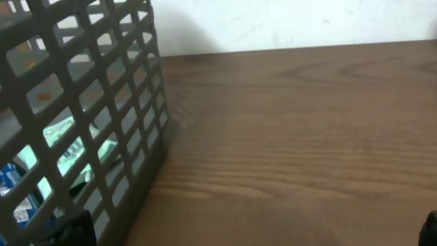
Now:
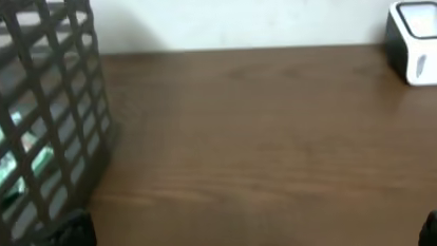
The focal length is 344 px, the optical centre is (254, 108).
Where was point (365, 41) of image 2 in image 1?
[428, 36]
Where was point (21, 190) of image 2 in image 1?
[87, 180]
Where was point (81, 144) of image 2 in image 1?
[142, 136]
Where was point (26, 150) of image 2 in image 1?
[93, 137]
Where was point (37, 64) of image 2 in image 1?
[104, 56]
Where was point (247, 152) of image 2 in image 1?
[302, 149]
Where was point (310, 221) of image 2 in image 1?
[372, 221]
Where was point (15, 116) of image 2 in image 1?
[84, 104]
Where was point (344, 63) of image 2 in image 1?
[404, 60]
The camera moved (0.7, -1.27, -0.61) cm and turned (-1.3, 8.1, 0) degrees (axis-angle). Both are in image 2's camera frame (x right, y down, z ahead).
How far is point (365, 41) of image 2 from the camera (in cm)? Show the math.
Match in image 1: (428, 36)
Lens distortion: small
With the camera's turn undone = (428, 36) rotated by (1.3, -8.1, 0) degrees = (371, 32)
Parallax in y = 32 - 41 = -9 px, too small to triangulate
Estimated depth ~ 60.2 cm
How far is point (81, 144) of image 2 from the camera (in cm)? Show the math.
Match in image 1: (142, 136)
Lens distortion: small
With the camera's turn undone = (142, 136) rotated by (1.3, -8.1, 0) degrees = (85, 130)
Parallax in y = 130 - 144 = -14 px
Pixels from centre = 130 - 108 = 22 px
Depth = (focal length * move down - pixels from centre * move ahead) / parallax = (344 * (-1.27) - 22 * (-0.61)) / (-14) = (-436.88 - (-13.42)) / (-14) = -423.46 / (-14) = 30.2 cm
